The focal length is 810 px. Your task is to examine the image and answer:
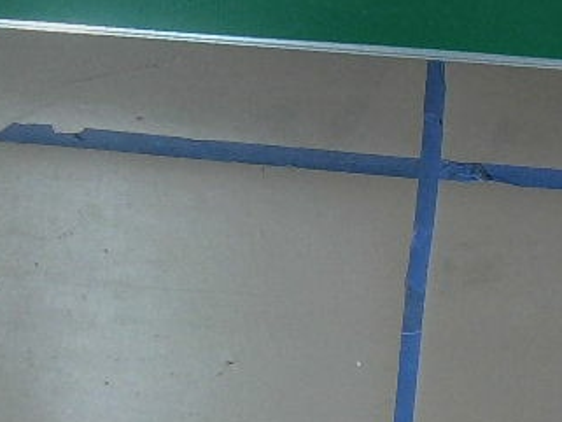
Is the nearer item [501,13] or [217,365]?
[501,13]

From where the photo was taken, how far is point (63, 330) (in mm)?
442

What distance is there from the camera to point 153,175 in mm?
428

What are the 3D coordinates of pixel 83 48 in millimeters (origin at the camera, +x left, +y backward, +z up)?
(97, -427, 80)

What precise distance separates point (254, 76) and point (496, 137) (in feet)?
0.405

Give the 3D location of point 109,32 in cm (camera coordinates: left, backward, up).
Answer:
(7.0, -35.7, 7.3)

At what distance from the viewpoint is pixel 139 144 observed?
42.8 centimetres

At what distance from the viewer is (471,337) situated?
41.1cm

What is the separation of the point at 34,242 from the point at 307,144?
151 mm

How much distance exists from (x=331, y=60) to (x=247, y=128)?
0.054 m

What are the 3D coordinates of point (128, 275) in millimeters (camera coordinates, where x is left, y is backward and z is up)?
(79, -434, -34)

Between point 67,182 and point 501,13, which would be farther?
point 67,182

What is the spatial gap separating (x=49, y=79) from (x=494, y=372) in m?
0.270

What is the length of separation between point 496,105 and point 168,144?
16.5 centimetres

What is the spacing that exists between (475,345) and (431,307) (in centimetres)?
3.1

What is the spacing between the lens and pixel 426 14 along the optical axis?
33.2 centimetres

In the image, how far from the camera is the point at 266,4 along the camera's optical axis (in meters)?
0.340

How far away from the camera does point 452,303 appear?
0.411 m

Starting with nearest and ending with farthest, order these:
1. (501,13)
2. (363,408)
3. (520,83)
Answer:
(501,13) → (520,83) → (363,408)

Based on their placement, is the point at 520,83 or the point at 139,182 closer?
the point at 520,83

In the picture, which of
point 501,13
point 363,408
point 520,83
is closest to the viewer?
point 501,13

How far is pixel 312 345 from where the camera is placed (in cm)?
42.4

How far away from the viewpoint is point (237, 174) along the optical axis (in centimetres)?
42.2
